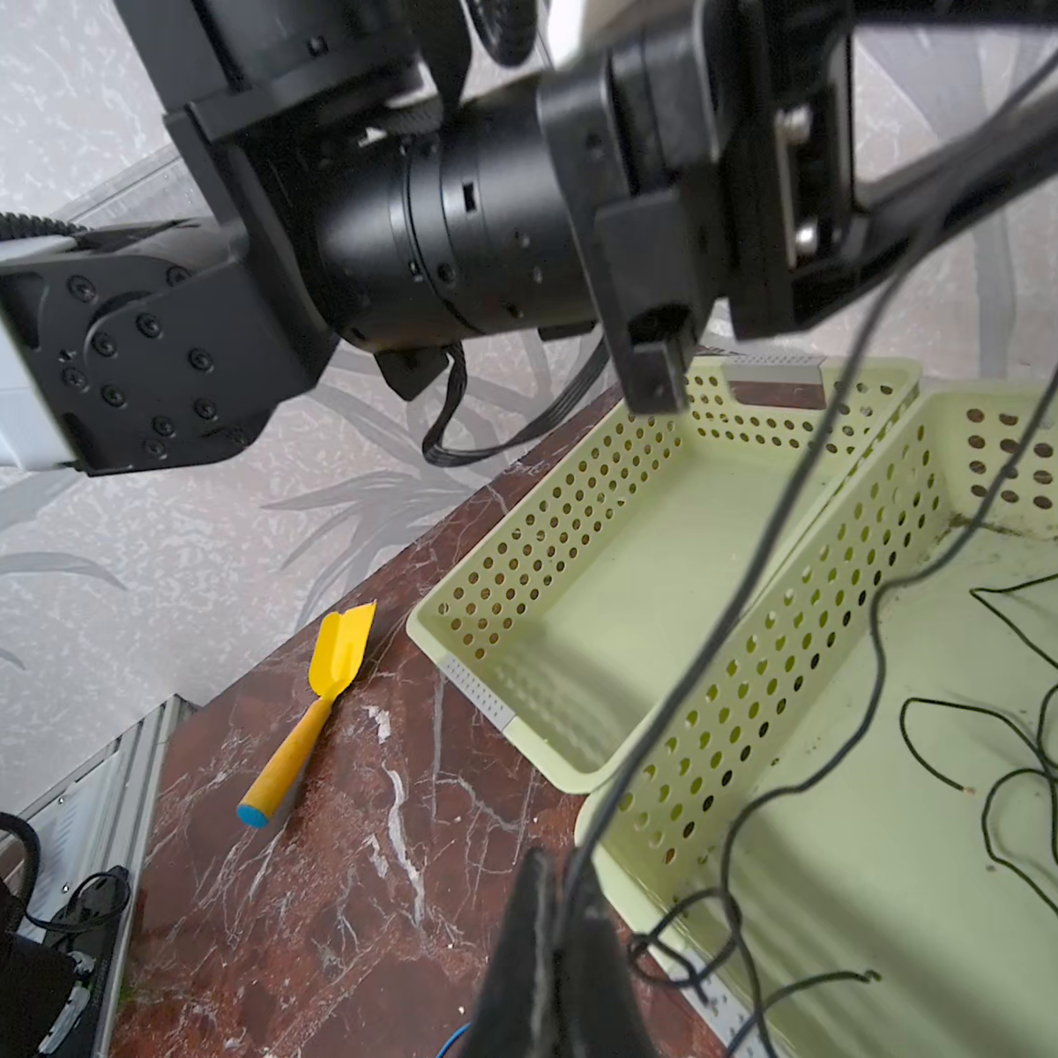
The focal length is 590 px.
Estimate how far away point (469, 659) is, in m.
0.436
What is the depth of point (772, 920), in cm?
25.9
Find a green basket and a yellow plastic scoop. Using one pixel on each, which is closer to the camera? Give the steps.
Green basket: pixel (866, 879), depth ≈ 25.2 cm
Yellow plastic scoop: pixel (343, 637), depth ≈ 57.0 cm
Compare the depths: 25.2 < 57.0
Answer: green basket
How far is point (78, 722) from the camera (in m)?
0.664
